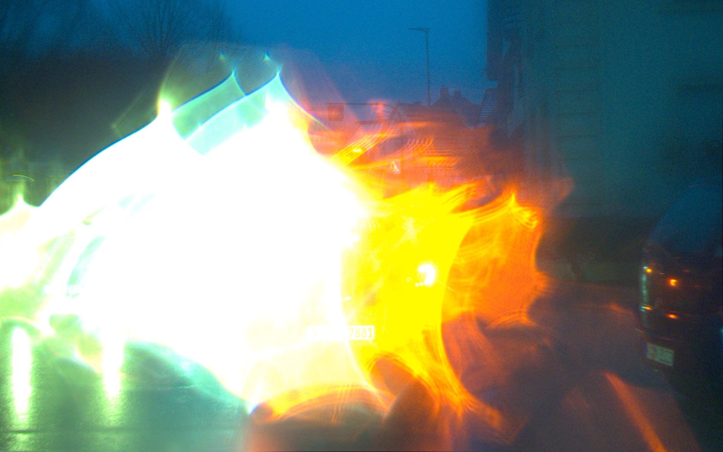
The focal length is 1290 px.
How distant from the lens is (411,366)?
9.78 metres

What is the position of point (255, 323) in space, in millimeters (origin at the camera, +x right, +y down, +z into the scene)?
(-776, 757, 9653)

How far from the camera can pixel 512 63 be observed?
38.0 meters

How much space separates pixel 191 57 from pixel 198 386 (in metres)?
43.5

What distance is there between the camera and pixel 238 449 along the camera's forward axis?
906 cm

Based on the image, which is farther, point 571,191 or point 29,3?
point 29,3

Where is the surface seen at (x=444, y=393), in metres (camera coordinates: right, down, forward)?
(0.65, 1.29, 9.73)

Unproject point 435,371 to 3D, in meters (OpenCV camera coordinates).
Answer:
(0.57, 1.11, 9.62)

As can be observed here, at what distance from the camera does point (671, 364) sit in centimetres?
819

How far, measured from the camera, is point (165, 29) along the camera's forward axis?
2034 inches

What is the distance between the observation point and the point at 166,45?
5217cm

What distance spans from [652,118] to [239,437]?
578 inches

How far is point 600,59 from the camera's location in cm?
2149

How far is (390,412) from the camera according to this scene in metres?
9.57

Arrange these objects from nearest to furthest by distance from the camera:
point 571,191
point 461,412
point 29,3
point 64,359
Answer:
point 461,412 → point 64,359 → point 571,191 → point 29,3

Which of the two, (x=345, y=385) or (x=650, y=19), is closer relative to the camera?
(x=345, y=385)

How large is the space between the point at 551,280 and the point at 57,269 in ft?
25.7

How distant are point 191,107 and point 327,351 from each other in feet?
145

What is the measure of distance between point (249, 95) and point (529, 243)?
3076 cm

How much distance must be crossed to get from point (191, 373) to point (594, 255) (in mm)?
11278

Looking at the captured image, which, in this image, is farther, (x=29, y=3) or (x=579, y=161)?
(x=29, y=3)

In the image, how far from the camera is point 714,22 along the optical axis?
21362 mm

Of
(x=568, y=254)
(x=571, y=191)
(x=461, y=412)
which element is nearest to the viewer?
(x=461, y=412)
